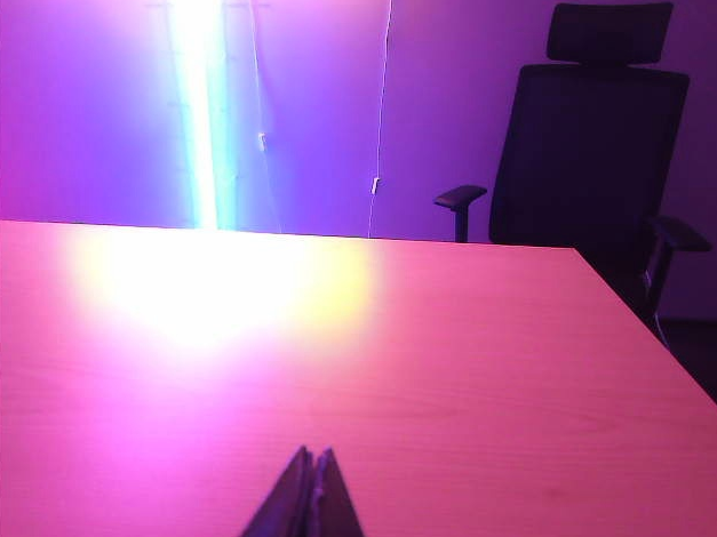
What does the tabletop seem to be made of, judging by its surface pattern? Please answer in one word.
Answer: Wood
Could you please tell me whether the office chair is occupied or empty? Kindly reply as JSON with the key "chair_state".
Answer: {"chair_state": "empty"}
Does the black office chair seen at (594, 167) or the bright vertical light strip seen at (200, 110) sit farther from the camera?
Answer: the bright vertical light strip
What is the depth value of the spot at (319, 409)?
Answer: around 40 cm
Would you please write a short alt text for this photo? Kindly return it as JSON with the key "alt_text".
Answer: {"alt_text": "A gripper's tips over a bare table in a room lit pink and purple, with a glowing light strip and a dark office chair behind."}
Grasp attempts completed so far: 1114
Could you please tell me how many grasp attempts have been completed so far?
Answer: 1114 grasp attempts
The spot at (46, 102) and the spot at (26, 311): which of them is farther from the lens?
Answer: the spot at (46, 102)
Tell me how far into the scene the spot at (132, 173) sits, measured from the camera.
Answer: around 197 cm
